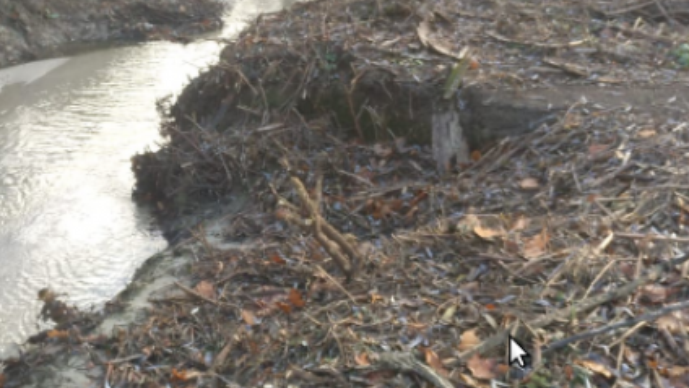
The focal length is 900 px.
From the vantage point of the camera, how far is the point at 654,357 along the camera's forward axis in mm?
3725

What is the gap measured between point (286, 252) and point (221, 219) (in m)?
1.32

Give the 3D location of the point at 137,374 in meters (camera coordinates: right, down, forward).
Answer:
(-1.10, 0.97, 4.69)

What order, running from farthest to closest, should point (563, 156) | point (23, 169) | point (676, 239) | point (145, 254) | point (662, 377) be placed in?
1. point (23, 169)
2. point (145, 254)
3. point (563, 156)
4. point (676, 239)
5. point (662, 377)

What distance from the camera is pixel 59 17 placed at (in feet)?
43.7

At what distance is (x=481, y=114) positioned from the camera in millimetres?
6376

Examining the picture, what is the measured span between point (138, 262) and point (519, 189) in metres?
3.00

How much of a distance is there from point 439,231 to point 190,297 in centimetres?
151

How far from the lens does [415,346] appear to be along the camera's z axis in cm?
397

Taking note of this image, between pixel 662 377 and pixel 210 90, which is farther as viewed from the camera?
pixel 210 90

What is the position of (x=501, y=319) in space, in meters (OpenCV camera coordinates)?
(0.65, 0.54, 4.00)

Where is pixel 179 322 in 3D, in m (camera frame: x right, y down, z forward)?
(-0.95, 0.74, 5.09)

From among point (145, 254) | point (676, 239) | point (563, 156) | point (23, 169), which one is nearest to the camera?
point (676, 239)

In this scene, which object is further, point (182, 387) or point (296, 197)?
point (296, 197)

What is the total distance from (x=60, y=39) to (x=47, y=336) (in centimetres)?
868

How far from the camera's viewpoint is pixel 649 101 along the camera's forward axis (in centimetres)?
625

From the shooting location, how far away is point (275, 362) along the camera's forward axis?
13.8 ft

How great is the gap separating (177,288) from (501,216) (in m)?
1.97

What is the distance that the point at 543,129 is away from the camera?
5993mm

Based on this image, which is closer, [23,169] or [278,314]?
[278,314]

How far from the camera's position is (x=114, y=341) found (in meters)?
5.13

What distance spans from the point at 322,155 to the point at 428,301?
258cm

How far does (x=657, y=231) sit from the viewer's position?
14.9ft
